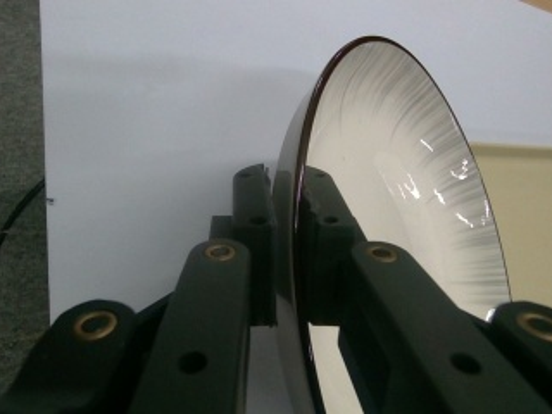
Who is nearer to the camera, the point at (x=125, y=235) or the plate at (x=397, y=173)? Answer in JSON. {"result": "point at (x=125, y=235)"}
How much distance lies between the plate at (x=397, y=173) and the point at (x=145, y=40), point to point in centimeters? Answer in JSON. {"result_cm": 14.7}
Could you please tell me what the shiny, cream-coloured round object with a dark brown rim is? It is a shallow bowl or plate.
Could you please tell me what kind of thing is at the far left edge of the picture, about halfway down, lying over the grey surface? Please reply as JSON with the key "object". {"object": "black cable"}
What's the distance to the point at (x=483, y=302) from the camera position in centimeters? Answer in JSON. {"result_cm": 19.5}
Depth estimate for the point at (x=551, y=261), please. (Unit: centimeters) Answer in JSON. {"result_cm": 27.3}
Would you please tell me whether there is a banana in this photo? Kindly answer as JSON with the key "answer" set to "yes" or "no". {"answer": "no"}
